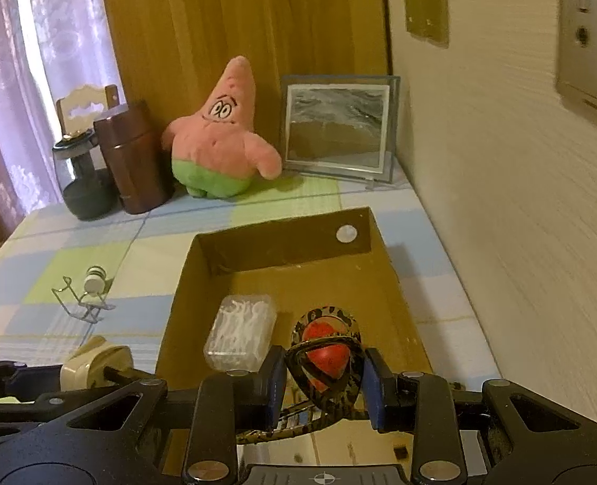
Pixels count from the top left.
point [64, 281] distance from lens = 55.2 centimeters
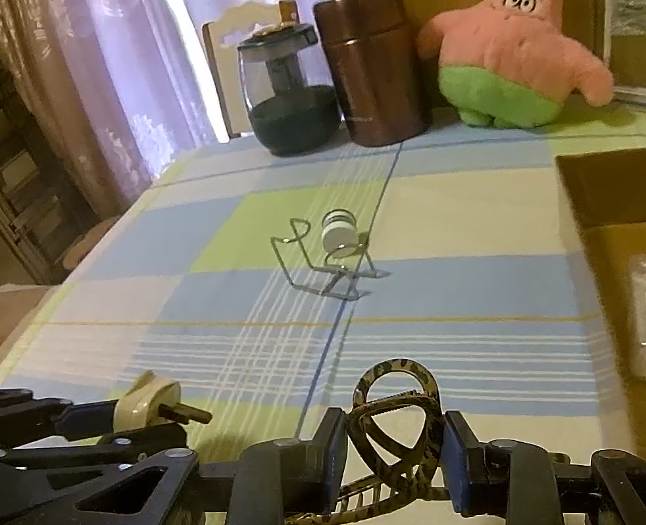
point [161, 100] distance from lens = 171.3 centimeters
